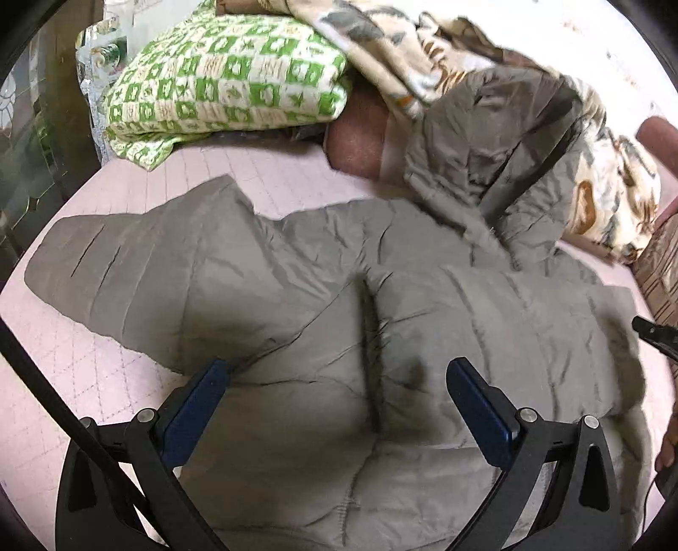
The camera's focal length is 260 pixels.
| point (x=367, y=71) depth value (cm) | 26.6 |
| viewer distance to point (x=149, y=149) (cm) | 34.5 |
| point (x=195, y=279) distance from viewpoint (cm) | 15.5 |
